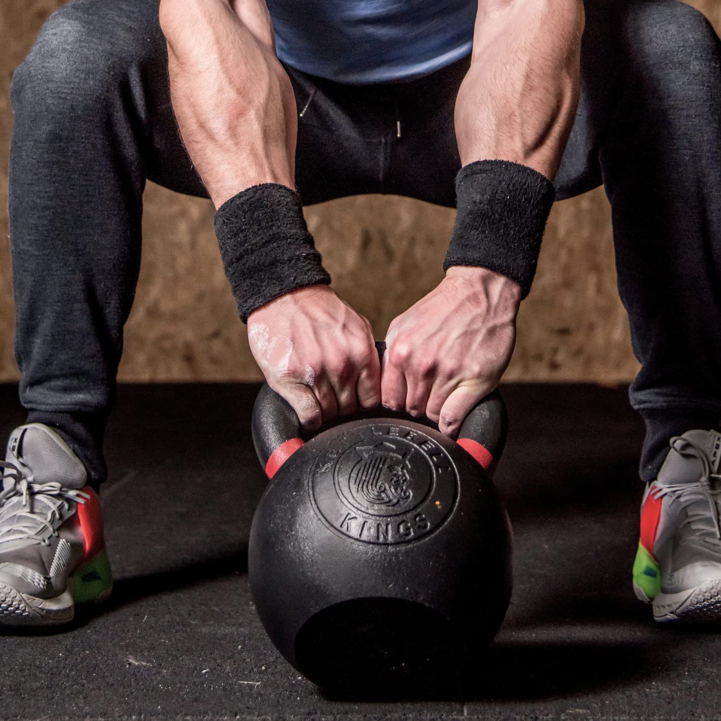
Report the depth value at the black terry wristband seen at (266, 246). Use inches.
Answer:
around 41.3 inches
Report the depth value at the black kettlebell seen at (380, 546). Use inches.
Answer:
around 35.6 inches
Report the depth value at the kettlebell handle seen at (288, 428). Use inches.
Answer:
around 39.8 inches
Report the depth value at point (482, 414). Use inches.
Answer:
around 40.1 inches
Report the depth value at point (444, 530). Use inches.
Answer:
around 36.0 inches
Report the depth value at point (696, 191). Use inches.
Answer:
around 48.5 inches
